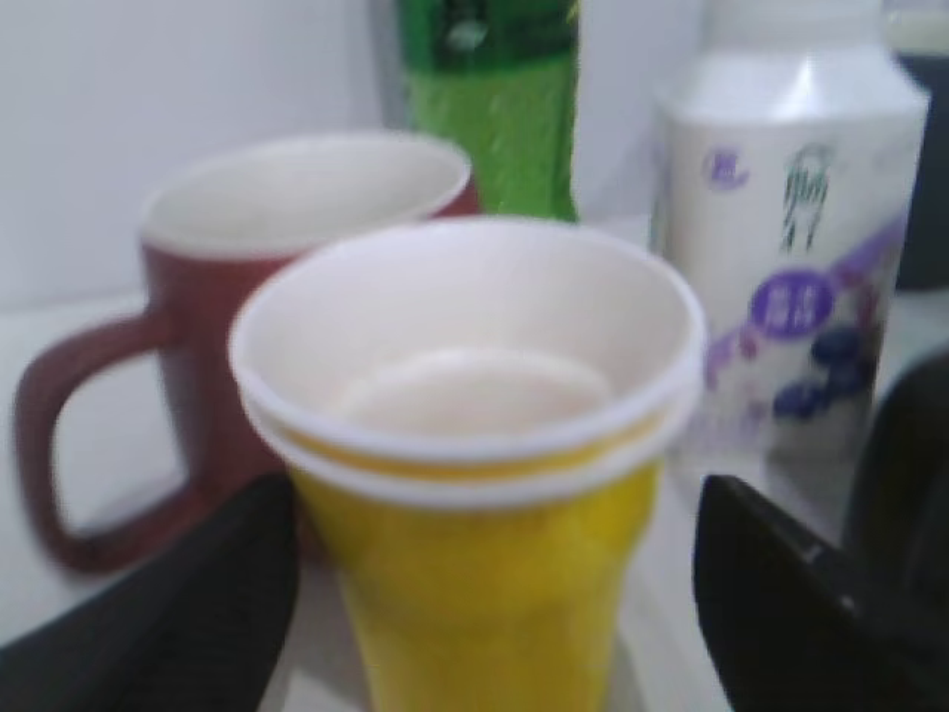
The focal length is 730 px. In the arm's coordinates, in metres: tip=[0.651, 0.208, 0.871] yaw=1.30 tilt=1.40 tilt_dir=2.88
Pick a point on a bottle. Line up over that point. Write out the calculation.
Bottle: pixel (795, 119)
Going straight down, the gripper lands at: (497, 705)
Error right in the picture ≈ 0.068 m
Error up in the picture ≈ 0.073 m
Picture right, in the arm's axes = (cos(yaw), sin(yaw)) = (cos(1.30), sin(1.30)) = (0.267, 0.964)
Picture up, in the arm's axes = (-sin(yaw), cos(yaw)) = (-0.964, 0.267)
Move = error right × picture right + error up × picture up = 0.068 × (0.267, 0.964) + 0.073 × (-0.964, 0.267) = (-0.052, 0.085) m
Goal = tip + move = (0.651, 0.208) + (-0.052, 0.085) = (0.599, 0.293) m
Length of the move = √((-0.052)² + 0.085²) = 0.100 m
Lined up before the move (within 0.02 m)? 0.100 ≥ 0.02, so no
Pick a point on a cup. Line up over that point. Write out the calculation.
Cup: pixel (255, 208)
Going straight down, the gripper lands at: (497, 705)
Error right in the picture ≈ -0.061 m
Error up in the picture ≈ 0.097 m
Picture right, in the arm's axes = (cos(yaw), sin(yaw)) = (cos(1.30), sin(1.30)) = (0.267, 0.964)
Picture up, in the arm's axes = (-sin(yaw), cos(yaw)) = (-0.964, 0.267)
Move = error right × picture right + error up × picture up = -0.061 × (0.267, 0.964) + 0.097 × (-0.964, 0.267) = (-0.110, -0.033) m
Goal = tip + move = (0.651, 0.208) + (-0.110, -0.033) = (0.541, 0.175) m
Length of the move = √((-0.110)² + (-0.033)²) = 0.115 m
Lined up before the move (within 0.02 m)? 0.115 ≥ 0.02, so no
